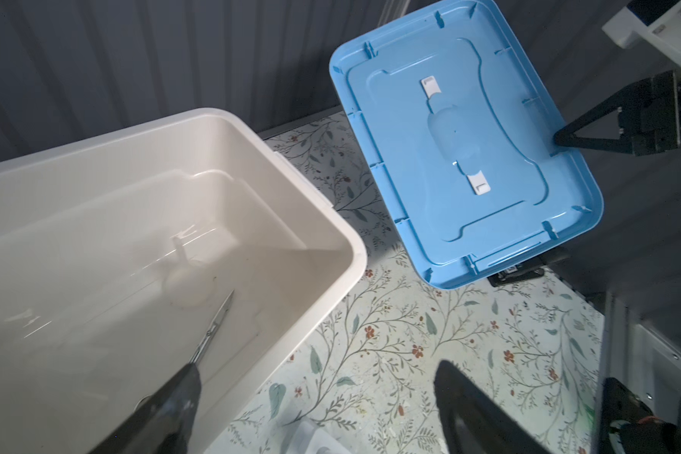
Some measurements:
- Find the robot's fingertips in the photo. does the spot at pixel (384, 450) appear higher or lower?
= lower
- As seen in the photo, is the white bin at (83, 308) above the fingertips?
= yes
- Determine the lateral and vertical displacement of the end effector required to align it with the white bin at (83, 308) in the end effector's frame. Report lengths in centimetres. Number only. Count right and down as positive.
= [-26.3, 11.8]
